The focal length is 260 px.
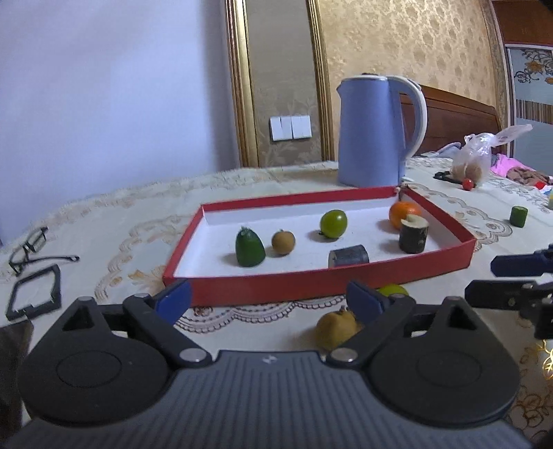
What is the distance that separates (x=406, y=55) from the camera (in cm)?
110.2

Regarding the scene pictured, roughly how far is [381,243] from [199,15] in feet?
3.444

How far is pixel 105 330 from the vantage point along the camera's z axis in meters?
0.066

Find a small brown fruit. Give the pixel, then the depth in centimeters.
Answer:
(283, 241), 27.6 centimeters

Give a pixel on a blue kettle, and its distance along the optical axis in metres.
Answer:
(373,131), 0.447 metres

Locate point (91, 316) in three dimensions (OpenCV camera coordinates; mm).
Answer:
(-65, 36, 72)

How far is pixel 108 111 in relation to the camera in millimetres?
774

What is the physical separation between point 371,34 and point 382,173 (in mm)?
1046

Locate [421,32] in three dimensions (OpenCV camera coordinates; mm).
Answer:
(951, -1163, 1085)

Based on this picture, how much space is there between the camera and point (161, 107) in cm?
84.9

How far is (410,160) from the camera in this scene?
733 millimetres

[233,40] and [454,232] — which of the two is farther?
[233,40]

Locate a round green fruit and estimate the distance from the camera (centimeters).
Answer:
[333, 223], 29.7 centimeters

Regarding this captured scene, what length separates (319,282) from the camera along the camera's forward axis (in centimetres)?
20.3

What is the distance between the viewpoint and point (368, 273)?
202mm

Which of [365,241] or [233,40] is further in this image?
[233,40]

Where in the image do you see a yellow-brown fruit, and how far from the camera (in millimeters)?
(334, 327), 156 millimeters

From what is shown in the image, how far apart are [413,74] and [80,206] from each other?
1681 millimetres

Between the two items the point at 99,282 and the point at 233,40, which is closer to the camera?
the point at 99,282

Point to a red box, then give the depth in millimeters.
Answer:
[311,283], 203 millimeters

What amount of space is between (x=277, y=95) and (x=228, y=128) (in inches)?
9.08

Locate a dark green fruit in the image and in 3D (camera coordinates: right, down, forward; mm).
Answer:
[249,247], at (-20, 30, 261)

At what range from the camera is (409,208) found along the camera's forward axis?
0.296m
